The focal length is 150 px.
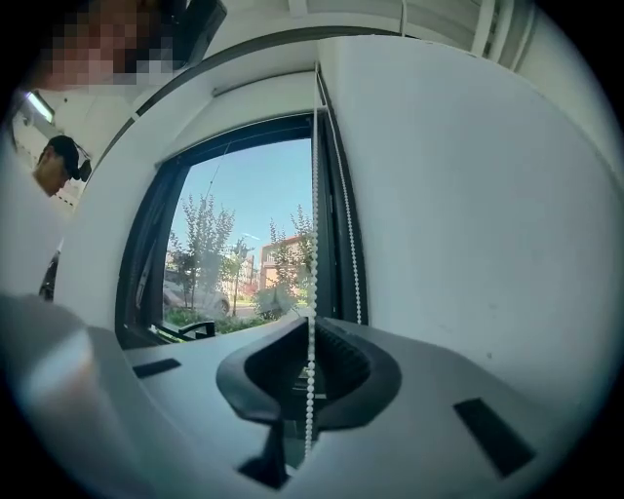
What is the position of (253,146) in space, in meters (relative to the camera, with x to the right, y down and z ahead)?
(-0.215, -0.374, 0.460)

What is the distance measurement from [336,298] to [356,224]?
12.9 cm

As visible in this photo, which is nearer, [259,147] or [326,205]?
[326,205]

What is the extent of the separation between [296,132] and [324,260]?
1.506 ft

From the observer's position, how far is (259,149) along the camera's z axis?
1.488ft

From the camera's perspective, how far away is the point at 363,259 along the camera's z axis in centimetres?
21.6

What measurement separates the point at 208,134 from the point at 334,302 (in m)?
0.679

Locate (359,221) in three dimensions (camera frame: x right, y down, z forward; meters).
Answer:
(0.077, -0.043, 0.232)

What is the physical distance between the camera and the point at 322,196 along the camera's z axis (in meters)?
0.300

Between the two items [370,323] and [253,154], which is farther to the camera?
[253,154]

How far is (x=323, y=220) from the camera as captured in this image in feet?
0.923

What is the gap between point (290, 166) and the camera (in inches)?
16.61

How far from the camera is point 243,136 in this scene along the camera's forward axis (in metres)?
0.431

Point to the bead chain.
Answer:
[314, 267]

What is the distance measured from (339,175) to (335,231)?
113 millimetres

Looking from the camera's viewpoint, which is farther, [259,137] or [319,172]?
[259,137]

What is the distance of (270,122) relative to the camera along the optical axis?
0.397 metres

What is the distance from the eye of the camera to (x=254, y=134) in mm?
429
